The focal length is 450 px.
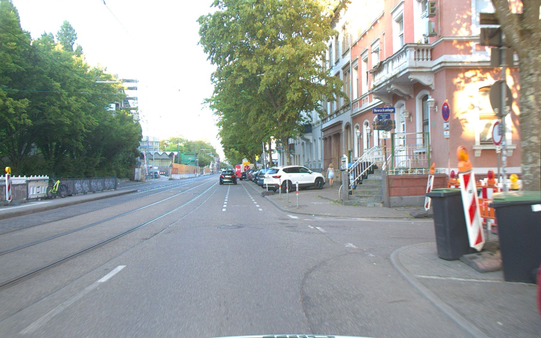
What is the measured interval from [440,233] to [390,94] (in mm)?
15482

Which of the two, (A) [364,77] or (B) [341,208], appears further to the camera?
(A) [364,77]

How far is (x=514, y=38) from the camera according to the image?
21.5ft

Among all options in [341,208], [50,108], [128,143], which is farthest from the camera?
[128,143]

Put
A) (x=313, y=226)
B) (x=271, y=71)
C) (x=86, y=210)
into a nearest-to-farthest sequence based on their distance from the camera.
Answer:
(x=313, y=226) → (x=86, y=210) → (x=271, y=71)

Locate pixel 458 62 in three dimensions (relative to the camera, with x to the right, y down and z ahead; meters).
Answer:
(6.42, -3.45, 15.90)

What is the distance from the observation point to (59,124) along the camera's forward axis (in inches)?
1404

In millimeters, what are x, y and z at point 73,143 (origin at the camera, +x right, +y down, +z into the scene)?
(-18636, -2032, 41983)

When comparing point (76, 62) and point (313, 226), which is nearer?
point (313, 226)

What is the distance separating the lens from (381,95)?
21.8 m

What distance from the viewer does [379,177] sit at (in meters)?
17.9

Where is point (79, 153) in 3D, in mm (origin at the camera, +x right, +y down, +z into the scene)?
(-21914, -1330, 51080)

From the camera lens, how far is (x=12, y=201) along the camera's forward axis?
62.5 feet

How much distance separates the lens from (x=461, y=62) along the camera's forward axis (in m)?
15.9

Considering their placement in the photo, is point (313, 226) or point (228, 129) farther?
point (228, 129)

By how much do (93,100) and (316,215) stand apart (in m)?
38.4

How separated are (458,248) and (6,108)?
101ft

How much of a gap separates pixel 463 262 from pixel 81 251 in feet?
22.3

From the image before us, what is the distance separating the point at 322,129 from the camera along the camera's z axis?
138ft

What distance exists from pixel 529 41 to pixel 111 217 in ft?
41.2

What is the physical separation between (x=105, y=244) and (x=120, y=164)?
196ft

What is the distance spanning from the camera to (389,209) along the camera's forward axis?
51.6 ft

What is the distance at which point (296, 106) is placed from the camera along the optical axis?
2812 centimetres
